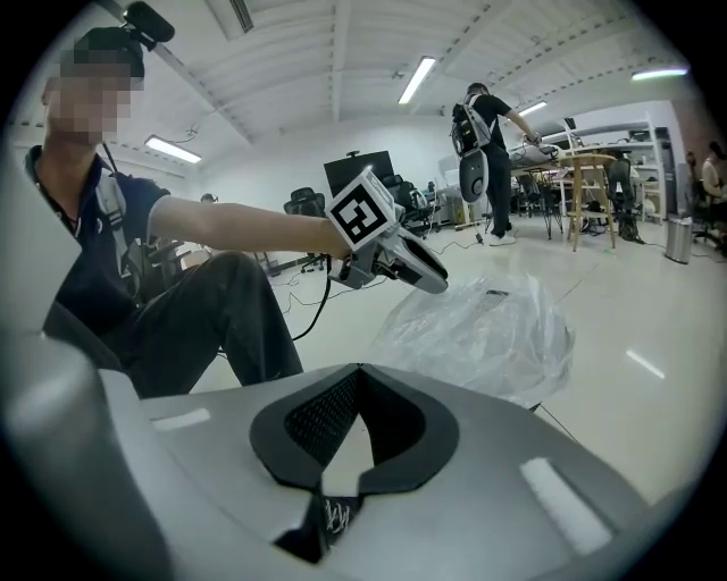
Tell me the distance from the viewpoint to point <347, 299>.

Approximately 44.7 in.

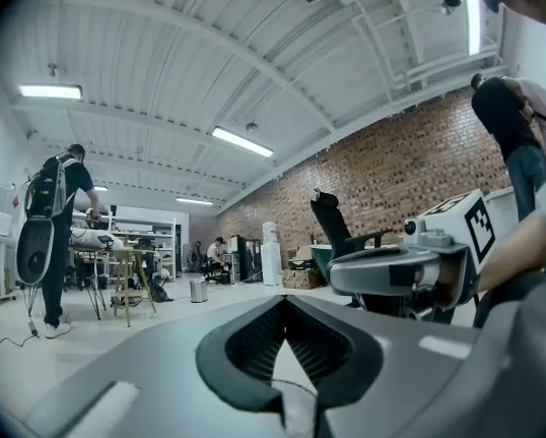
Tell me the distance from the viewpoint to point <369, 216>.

Approximately 79.3 in.

